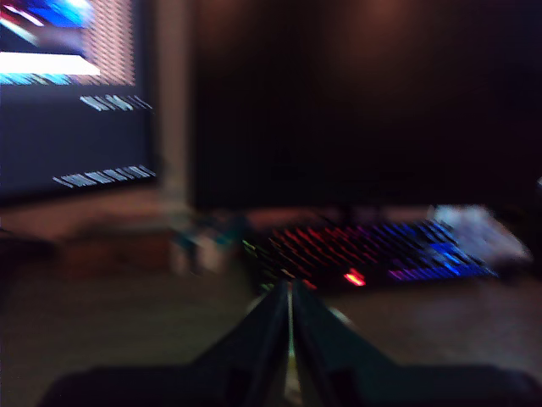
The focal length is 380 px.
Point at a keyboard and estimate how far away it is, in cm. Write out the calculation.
Location: (354, 256)
Endpoints: (247, 259), (464, 252)
Span in pixels = sqrt((464 - 247)^2 + (259 - 252)^2) = 217 px
Real span: about 33.7 cm
Distance = focal length * real span / span in pixels = 380 * 33.7 / 217 = 59.0 cm
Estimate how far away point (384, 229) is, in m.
0.631
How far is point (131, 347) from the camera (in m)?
0.411
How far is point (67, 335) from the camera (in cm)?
41.9
